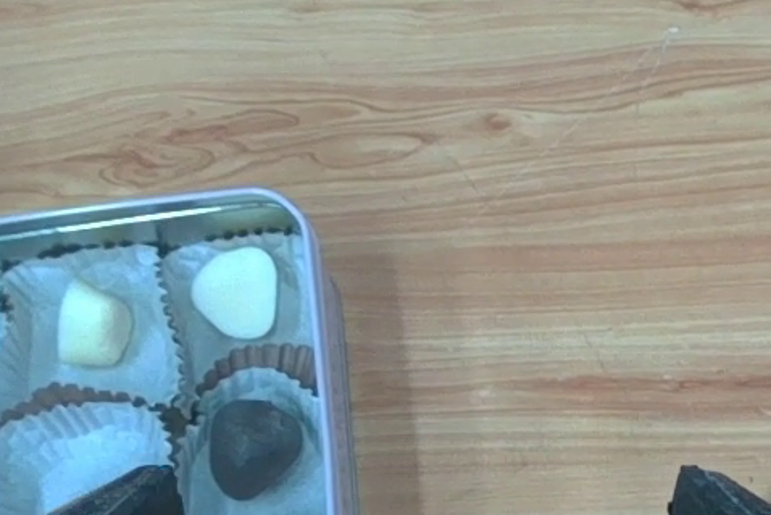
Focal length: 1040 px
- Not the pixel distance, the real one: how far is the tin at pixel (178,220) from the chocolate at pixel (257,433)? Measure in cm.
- Roughly 8.1 cm.
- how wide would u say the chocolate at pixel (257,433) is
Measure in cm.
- Roughly 3.2 cm.
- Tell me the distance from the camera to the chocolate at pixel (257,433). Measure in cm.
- Roughly 35.4 cm.
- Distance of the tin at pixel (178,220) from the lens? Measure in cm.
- Roughly 36.5 cm.
